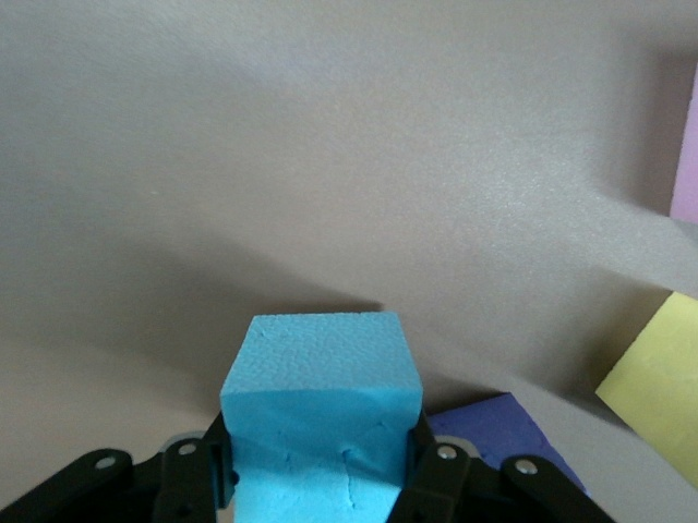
Q1. Who is nearer to the camera, the spot at pixel (529, 250) or the light blue cube? Format: JSON
A1. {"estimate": "light blue cube"}

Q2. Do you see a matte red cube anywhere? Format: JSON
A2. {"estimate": false}

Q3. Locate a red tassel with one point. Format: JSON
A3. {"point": null}

